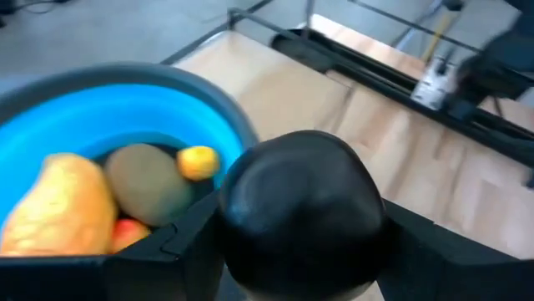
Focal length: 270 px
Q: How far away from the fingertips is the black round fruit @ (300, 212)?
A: It measures 3.8 centimeters.
